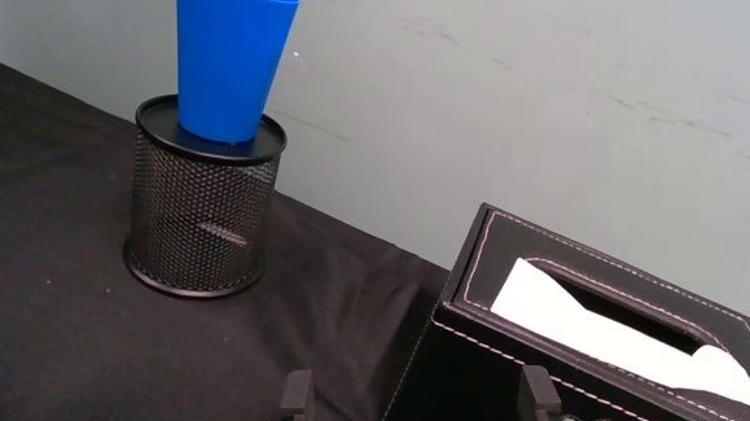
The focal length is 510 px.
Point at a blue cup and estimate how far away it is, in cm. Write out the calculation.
Pixel: (233, 16)
Edges: (178, 42), (275, 72)
Size in pixels = √((275 - 178)² + (72 - 42)²) = 102 px
Real size ≈ 5.0 cm
Depth = focal length × real size / size in pixels = 510 × 5.0 / 102 = 25.0 cm
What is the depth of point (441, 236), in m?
0.75
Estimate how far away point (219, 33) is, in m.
0.25
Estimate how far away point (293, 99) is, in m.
0.73
